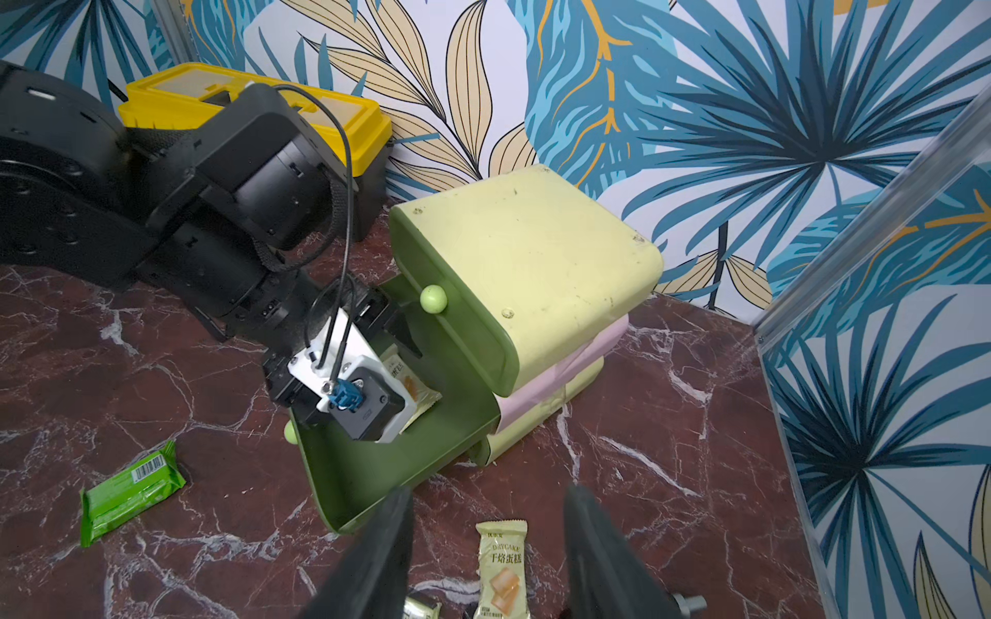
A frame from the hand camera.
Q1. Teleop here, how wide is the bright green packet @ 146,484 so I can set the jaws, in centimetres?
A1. about 4.3 cm

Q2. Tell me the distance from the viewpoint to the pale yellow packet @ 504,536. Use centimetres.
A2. about 35.4 cm

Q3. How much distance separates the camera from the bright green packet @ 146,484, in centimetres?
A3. about 33.5 cm

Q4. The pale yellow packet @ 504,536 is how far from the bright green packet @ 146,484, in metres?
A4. about 0.351 m

